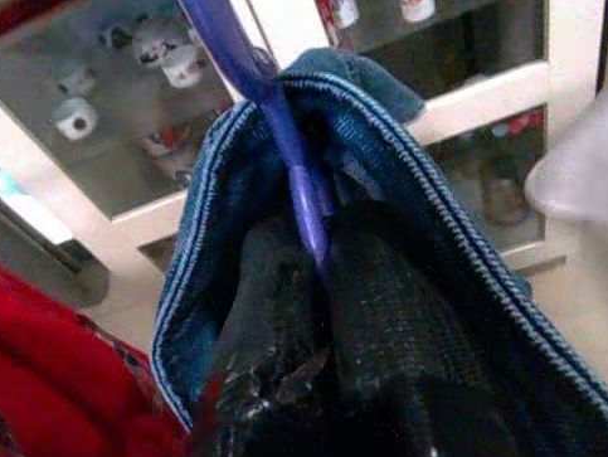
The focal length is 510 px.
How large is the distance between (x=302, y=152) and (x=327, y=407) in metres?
0.042

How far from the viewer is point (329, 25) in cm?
62.7

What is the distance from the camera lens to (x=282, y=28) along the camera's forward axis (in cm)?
58.1

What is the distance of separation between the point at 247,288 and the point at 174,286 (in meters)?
0.026

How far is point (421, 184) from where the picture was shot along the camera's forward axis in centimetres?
8.2

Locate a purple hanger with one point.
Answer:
(219, 18)

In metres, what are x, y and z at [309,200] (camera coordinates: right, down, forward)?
(0.001, -0.005, 0.085)

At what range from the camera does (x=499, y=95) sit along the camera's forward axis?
720 millimetres

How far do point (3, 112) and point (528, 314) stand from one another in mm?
702

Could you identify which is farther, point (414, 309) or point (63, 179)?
point (63, 179)

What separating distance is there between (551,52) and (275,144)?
66.9 centimetres

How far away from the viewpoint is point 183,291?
9.5cm

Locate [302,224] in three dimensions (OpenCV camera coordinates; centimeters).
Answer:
(0.0, -0.1, 8.5)

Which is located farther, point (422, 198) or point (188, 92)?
point (188, 92)

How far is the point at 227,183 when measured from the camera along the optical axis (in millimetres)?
92

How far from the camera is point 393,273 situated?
0.069 metres

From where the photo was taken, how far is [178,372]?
9.8 centimetres
